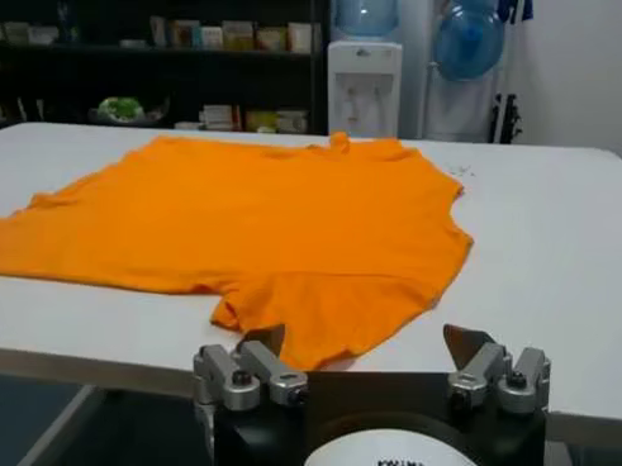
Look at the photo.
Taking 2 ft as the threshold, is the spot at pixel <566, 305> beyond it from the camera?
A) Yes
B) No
B
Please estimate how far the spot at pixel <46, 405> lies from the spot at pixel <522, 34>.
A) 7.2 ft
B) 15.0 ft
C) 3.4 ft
A
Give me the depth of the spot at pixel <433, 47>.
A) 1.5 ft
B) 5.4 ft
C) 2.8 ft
B
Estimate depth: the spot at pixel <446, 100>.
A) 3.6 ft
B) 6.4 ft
B
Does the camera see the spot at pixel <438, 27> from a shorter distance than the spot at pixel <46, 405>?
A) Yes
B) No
B
